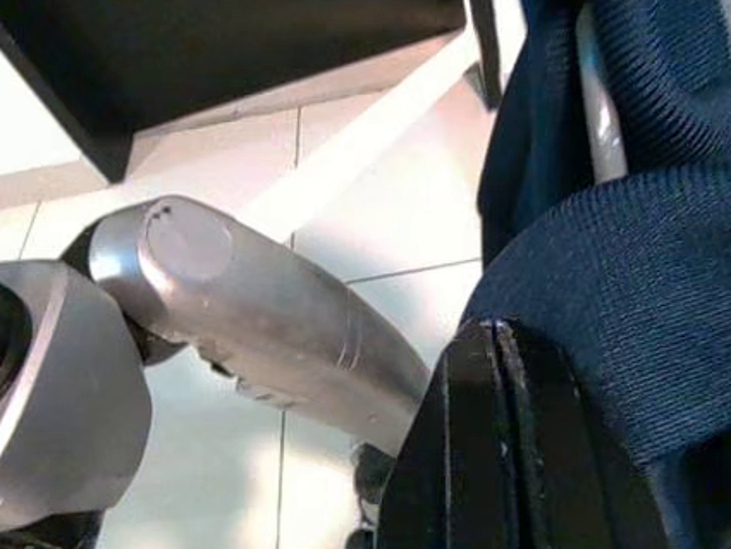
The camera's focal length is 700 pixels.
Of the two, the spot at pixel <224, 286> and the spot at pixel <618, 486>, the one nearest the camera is the spot at pixel <618, 486>.
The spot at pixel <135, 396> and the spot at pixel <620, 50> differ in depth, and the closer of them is the spot at pixel <620, 50>.
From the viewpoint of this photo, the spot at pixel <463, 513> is 6.9 centimeters away.
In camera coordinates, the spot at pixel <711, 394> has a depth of 9.0 centimeters.
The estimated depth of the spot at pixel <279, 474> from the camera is 92.0 centimeters.
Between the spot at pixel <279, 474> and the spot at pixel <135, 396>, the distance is 58.3 centimeters.
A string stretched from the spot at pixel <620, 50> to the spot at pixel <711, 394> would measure 5.0 centimeters.
